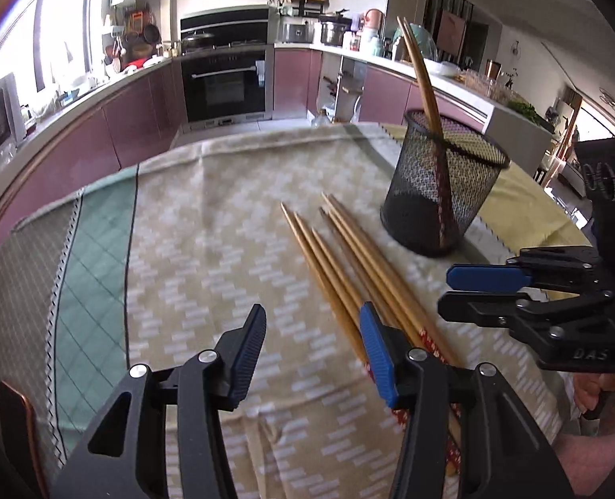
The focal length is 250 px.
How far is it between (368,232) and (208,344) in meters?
0.147

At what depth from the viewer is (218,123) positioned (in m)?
2.001

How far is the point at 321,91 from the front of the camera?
5.755 ft

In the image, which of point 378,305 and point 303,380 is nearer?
point 303,380

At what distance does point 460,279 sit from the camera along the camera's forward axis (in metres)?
0.137

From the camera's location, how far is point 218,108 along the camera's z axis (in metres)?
1.894

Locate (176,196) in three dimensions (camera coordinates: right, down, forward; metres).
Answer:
(-0.126, -0.051, 0.210)

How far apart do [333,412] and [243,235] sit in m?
0.141

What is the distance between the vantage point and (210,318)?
5.58 inches

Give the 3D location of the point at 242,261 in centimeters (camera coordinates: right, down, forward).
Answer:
(-4.7, 0.8, 17.2)

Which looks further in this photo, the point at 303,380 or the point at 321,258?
the point at 321,258

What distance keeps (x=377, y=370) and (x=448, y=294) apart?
6.5 cm

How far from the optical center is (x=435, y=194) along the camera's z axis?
0.151m

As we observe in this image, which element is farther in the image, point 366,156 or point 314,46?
point 314,46

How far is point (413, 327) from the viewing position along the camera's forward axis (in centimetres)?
14.1

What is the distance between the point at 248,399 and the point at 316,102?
2.233 m

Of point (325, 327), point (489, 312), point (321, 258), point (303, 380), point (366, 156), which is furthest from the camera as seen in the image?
point (366, 156)

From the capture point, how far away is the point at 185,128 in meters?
1.904

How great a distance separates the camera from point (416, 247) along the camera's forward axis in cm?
18.5

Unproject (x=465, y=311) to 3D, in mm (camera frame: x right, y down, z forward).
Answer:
(85, 34, 110)

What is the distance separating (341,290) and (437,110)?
160mm

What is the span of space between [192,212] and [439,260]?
0.706ft

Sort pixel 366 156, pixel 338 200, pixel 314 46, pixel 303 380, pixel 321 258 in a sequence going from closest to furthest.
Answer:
1. pixel 303 380
2. pixel 321 258
3. pixel 338 200
4. pixel 366 156
5. pixel 314 46
